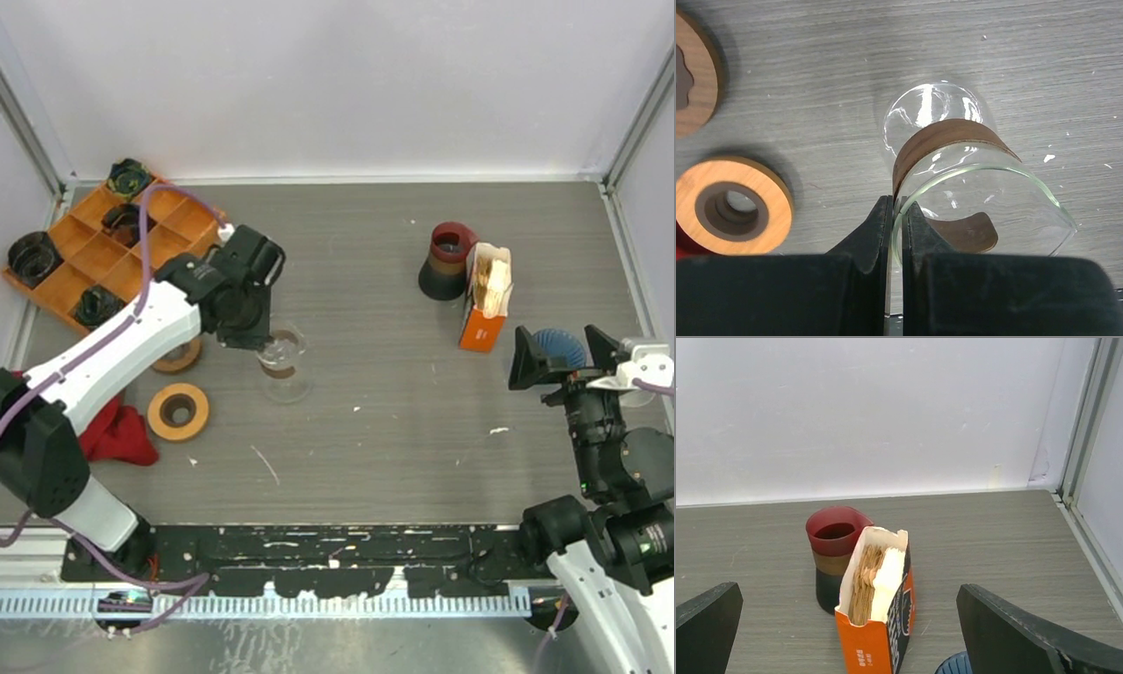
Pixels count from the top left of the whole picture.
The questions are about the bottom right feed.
the open orange box seen at (873, 634) left or right of hand: right
axial distance tip to the open orange box seen at (873, 634): 3.4 inches
